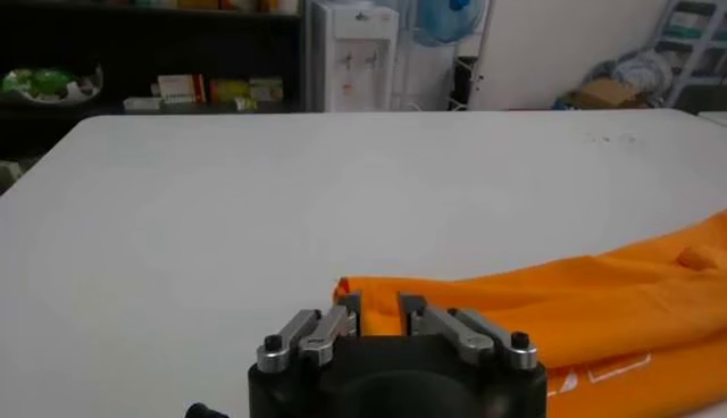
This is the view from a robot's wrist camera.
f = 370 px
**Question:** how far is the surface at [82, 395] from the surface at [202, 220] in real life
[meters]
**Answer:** 0.186 meters

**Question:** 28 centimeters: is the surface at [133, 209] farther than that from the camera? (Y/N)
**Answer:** Y

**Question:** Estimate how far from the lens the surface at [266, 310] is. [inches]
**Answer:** 11.4 inches

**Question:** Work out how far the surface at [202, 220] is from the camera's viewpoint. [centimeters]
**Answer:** 37.9 centimeters

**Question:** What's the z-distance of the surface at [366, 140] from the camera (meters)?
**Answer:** 0.577 meters

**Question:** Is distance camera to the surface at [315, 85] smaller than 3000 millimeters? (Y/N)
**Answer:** Y

